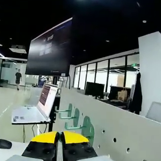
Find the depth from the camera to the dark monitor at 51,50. Its depth is about 0.63 m.
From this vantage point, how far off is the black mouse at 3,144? That's 0.35 m.
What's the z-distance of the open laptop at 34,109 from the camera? Estimated at 0.82 m.
